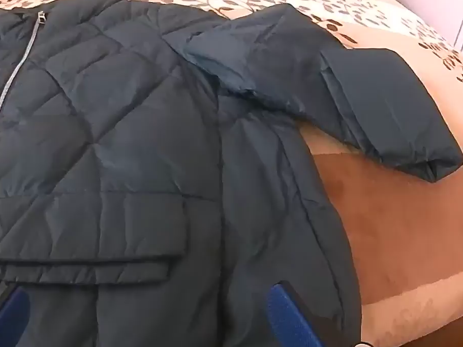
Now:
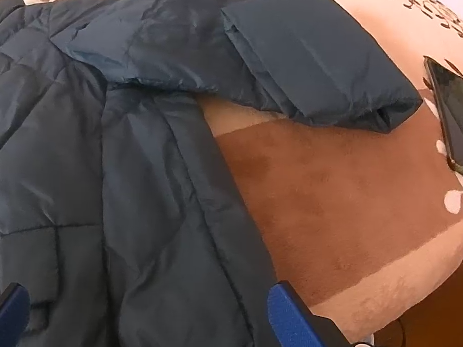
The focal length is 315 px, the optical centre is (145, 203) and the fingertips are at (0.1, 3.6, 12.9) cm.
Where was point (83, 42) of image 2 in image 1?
[201, 48]
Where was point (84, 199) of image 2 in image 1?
[209, 179]
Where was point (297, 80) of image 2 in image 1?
[376, 125]
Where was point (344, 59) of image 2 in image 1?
[413, 116]
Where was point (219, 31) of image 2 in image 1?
[315, 69]
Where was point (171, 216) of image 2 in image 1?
[279, 208]
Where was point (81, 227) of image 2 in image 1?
[205, 201]
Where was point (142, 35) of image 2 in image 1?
[257, 56]
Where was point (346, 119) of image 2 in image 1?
[406, 164]
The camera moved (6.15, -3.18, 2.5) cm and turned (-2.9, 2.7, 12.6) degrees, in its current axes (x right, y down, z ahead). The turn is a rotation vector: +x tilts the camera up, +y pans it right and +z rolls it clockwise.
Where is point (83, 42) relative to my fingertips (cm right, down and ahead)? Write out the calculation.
In image 1: (201, 48)
Lens distortion: too large to triangulate
Estimated depth ≈ 25.2 cm
Right of the camera ≈ -5.6 cm
Down from the camera ≈ -14.5 cm
Offset = (right, down, depth) - fingertips = (-5.6, -14.5, 25.2) - (0.1, 3.6, 12.9) = (-5.7, -18.1, 12.3) cm
Is that point where the fingertips would close? no
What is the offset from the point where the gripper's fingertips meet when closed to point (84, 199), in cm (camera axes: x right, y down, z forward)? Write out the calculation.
In image 1: (209, 179)
Lens distortion: small
Without the rotation = (209, 179) rotated by (2.9, -2.7, -12.6) degrees = (186, 151)
Shift in x = 186 - 84 = 102 px
Pixels from centre = 186 - 145 = 41 px
Depth = (focal length * move right - pixels from centre * move ahead) / shift = (315 * 6.15 - 41 * 2.5) / 102 = (1937.25 - 102.5) / 102 = 1834.75 / 102 = 18.0 cm
Right of the camera = (x - centre x) * depth / focal length = (84 - 145) * 18.0 / 315 = -3.5 cm
Down from the camera = (y - centre y) * depth / focal length = (199 - 203) * 18.0 / 315 = -0.2 cm
Offset = (right, down, depth) - fingertips = (-3.5, -0.2, 18.0) - (0.1, 3.6, 12.9) = (-3.6, -3.8, 5.1) cm
Is that point where the fingertips would close? no
